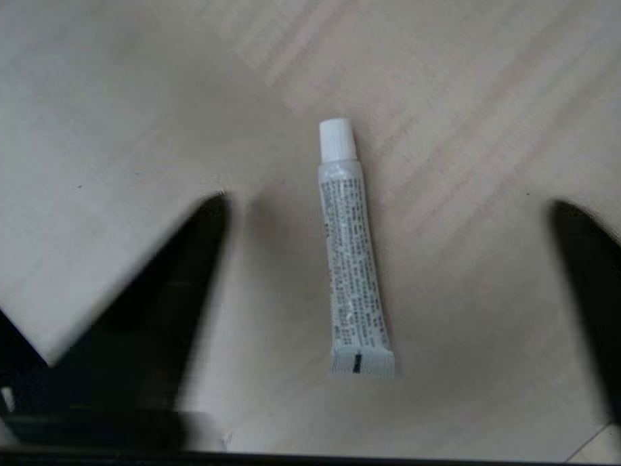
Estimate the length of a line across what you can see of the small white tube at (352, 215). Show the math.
True span ≈ 7.2 cm
Edge pixels: (346, 119), (362, 374)
Apparent span = sqrt((362 - 346)^2 + (374 - 119)^2) = 256 px
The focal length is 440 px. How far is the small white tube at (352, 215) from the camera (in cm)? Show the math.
Distance from the camera = focal length * true span / apparent span = 440 * 7.2 / 256 = 12.4 cm
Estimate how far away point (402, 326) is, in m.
0.126
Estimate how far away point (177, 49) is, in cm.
13.2
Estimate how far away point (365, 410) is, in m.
0.125
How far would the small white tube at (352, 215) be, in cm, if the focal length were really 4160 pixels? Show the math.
Distance from the camera = focal length * true span / apparent span = 4160 * 7.2 / 256 = 117.0 cm
